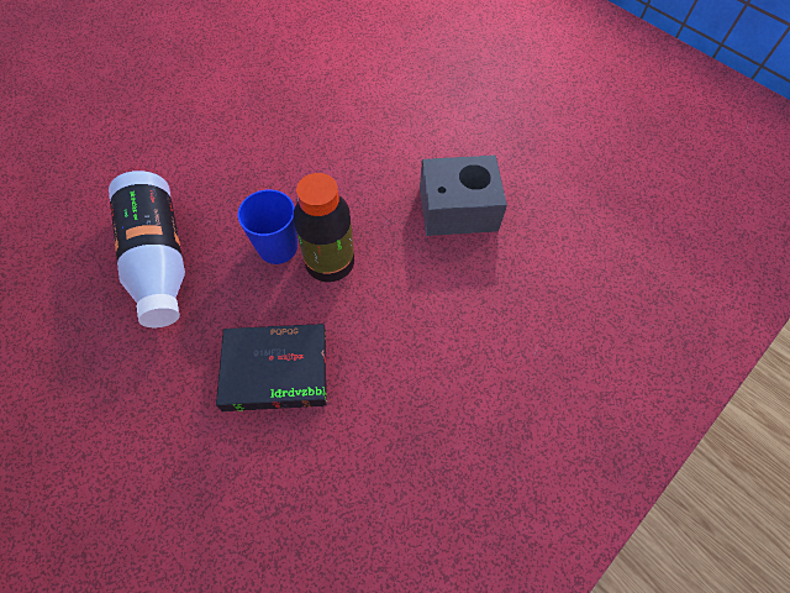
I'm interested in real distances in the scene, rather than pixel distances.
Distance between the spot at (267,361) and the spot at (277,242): 10 centimetres
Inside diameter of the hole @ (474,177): 3 centimetres
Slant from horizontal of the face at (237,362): 0 deg
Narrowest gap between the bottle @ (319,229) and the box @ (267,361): 5 centimetres
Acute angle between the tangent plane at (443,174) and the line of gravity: 90 deg
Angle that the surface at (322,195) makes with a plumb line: 89 deg
